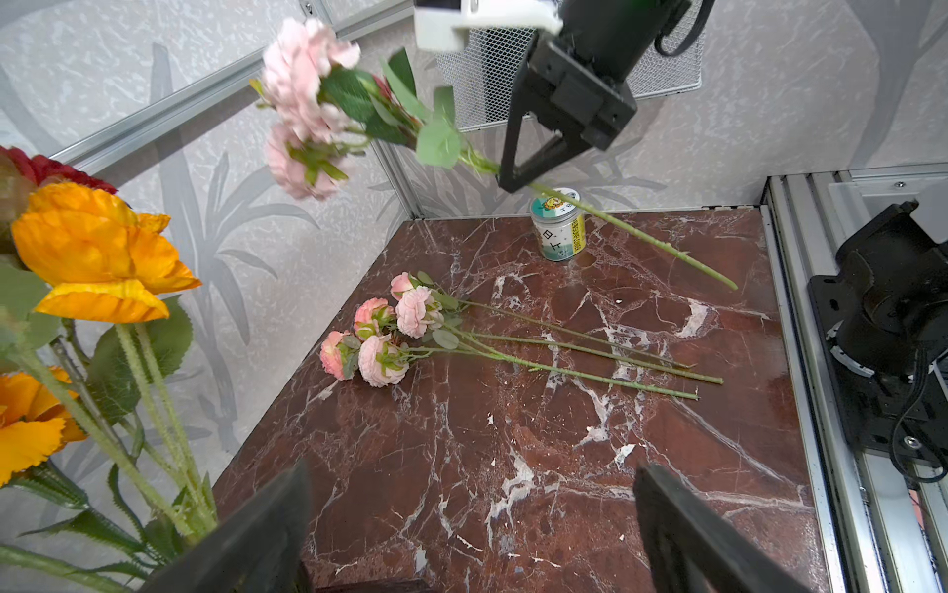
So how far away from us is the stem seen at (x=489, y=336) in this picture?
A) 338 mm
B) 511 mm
B)
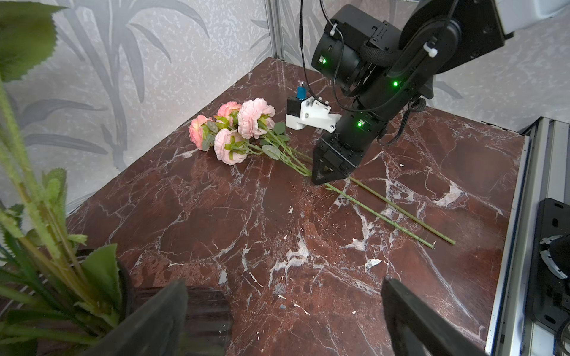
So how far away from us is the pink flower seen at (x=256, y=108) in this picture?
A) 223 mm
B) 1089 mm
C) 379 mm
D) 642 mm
C)
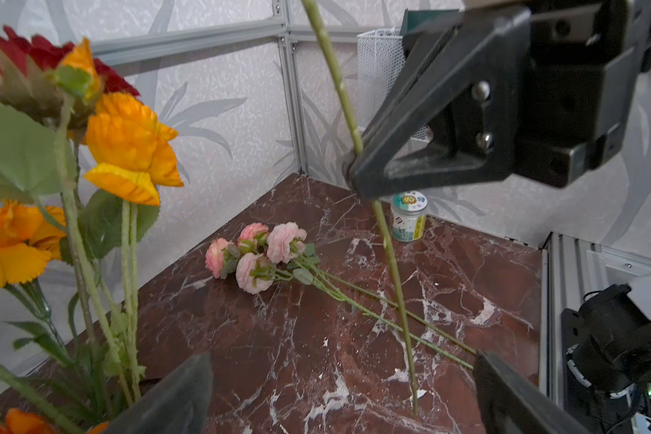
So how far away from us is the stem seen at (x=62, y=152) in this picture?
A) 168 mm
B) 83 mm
A)
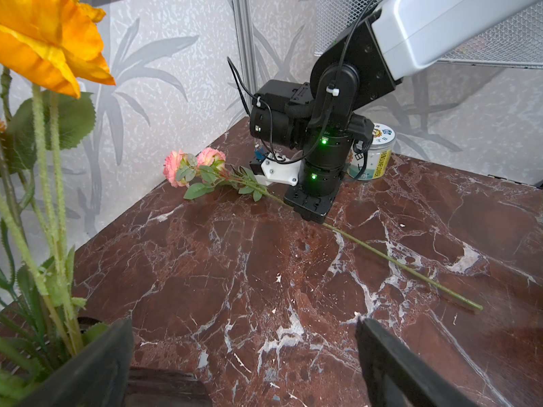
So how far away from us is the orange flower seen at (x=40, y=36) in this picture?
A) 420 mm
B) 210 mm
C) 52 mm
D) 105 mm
D)
